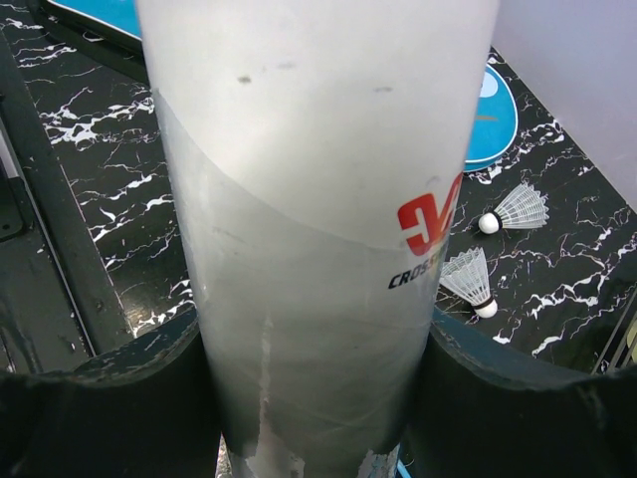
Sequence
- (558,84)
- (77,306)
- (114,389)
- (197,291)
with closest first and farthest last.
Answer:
(114,389) → (197,291) → (77,306) → (558,84)

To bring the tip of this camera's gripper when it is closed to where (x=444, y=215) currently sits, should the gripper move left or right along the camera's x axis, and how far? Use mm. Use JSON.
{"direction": "right", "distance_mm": 25}

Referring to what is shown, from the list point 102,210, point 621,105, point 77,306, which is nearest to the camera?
point 77,306

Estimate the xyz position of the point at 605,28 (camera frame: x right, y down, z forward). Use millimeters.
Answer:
(393, -298, 536)

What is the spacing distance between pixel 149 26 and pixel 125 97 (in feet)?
1.699

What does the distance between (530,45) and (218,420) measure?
74.4 centimetres

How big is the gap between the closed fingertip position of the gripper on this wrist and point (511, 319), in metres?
0.418

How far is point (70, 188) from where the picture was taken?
1.446ft

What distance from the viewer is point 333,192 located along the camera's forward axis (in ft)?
0.200

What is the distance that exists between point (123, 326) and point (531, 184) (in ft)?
1.883

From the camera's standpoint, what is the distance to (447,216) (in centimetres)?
7.6

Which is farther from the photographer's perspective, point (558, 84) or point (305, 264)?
point (558, 84)

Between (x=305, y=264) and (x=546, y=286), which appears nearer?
(x=305, y=264)

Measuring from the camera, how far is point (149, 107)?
0.500 meters

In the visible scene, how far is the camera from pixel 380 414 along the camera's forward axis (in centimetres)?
9.5

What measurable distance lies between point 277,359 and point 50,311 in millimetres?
406

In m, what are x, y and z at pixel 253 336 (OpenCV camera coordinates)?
(-0.014, 0.019, 0.078)

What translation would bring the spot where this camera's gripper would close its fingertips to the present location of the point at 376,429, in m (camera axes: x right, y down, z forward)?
(0.015, 0.027, -0.052)

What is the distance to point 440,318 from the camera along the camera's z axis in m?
0.105

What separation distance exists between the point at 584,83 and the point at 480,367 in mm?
688

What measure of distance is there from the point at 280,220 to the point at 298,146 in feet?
0.041

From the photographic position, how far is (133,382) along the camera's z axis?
6.0cm

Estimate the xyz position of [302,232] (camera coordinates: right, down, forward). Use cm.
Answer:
(-0.3, -0.2, 6.4)

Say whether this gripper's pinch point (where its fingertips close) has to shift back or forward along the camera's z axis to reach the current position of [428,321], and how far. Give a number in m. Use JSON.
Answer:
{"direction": "back", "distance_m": 0.057}

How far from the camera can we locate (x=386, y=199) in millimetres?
64

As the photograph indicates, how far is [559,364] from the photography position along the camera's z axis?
1.553 feet

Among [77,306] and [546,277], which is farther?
[546,277]
